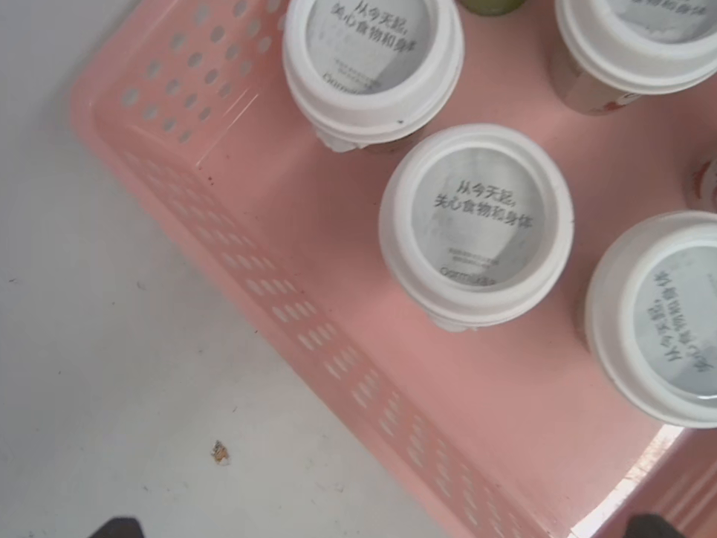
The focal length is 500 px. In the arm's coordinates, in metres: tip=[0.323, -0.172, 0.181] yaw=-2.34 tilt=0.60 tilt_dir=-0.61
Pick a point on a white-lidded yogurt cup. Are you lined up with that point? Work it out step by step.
White-lidded yogurt cup: at (373, 39)
Going straight down, the gripper lands at: (379, 415)
Error right in the image ≈ 0.000 m
Error up in the image ≈ 0.138 m
Image right, in the arm's axes = (cos(yaw), sin(yaw)) = (cos(-2.34), sin(-2.34)) = (-0.696, -0.718)
Image up, in the arm's axes = (-sin(yaw), cos(yaw)) = (0.718, -0.696)
Move = error right * image right + error up * image up = 0.000 * (-0.696, -0.718) + 0.138 * (0.718, -0.696) = (0.099, -0.096) m
Goal = tip + move = (0.323, -0.172) + (0.099, -0.096) = (0.422, -0.268) m
Distance to move = sqrt(0.099^2 + (-0.096)^2) = 0.138 m
Lined up (within 0.02 m)? 0.138 >= 0.02, so no
